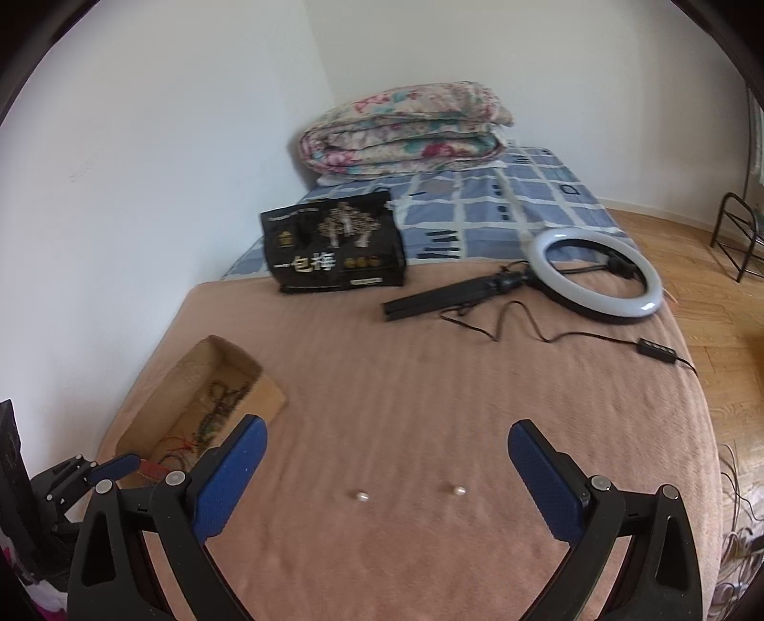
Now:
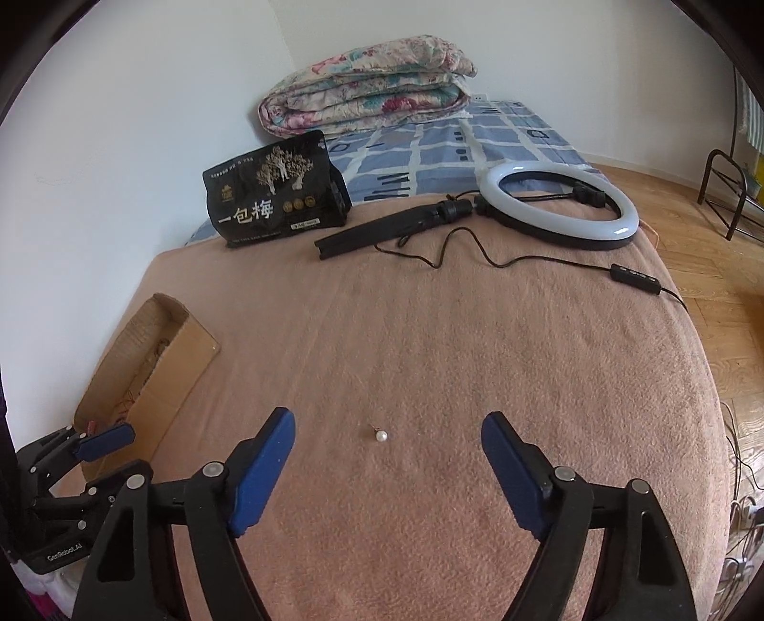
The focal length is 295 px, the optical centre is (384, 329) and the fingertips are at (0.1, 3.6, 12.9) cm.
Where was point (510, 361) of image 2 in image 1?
[558, 428]
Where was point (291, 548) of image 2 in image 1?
[377, 584]
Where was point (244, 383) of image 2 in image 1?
[320, 439]
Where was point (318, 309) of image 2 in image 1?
[389, 372]
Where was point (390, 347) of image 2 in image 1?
[461, 414]
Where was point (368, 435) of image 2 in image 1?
[446, 489]
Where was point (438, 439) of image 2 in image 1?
[504, 492]
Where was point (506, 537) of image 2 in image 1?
[553, 563]
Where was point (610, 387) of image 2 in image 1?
[632, 448]
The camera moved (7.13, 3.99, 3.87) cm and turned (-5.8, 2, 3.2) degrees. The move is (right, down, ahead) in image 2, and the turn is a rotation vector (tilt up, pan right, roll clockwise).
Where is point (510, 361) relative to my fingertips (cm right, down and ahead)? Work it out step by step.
Match in image 1: (558, 428)
Lens distortion: too large to triangulate
Estimated depth ~ 23.5 cm
Right of the camera ~ 10.8 cm
Down from the camera ~ 2.7 cm
From the fingertips = (right, down, depth) - fingertips = (10.8, 2.7, 23.5) - (0.1, 3.6, 12.9) = (10.7, -0.9, 10.6) cm
Between the fingers? no
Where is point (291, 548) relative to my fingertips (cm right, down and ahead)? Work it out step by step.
Match in image 1: (377, 584)
Lens distortion: too large to triangulate
Estimated depth ~ 17.6 cm
Right of the camera ~ -7.3 cm
Down from the camera ~ 17.2 cm
From the fingertips = (right, down, depth) - fingertips = (-7.3, 17.2, 17.6) - (0.1, 3.6, 12.9) = (-7.4, 13.6, 4.7) cm
Between the fingers? no
